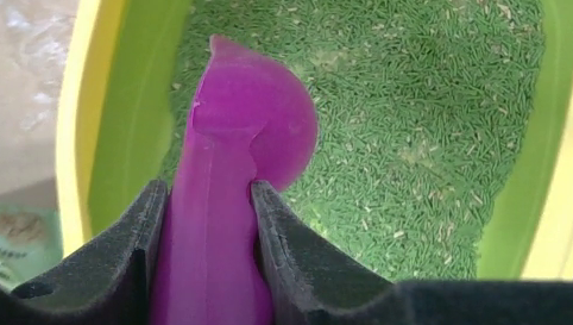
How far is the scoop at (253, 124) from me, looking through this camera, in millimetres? 173 millimeters.
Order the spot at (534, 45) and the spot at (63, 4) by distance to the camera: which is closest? The spot at (534, 45).
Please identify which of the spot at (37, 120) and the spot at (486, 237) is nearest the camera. The spot at (486, 237).
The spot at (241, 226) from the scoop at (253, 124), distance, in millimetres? 62 millimeters.
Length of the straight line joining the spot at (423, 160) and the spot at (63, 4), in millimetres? 310 millimeters.
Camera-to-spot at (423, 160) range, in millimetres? 363 millimeters.
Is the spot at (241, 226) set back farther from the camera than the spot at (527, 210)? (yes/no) No.
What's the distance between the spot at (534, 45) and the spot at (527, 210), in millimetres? 101 millimeters.
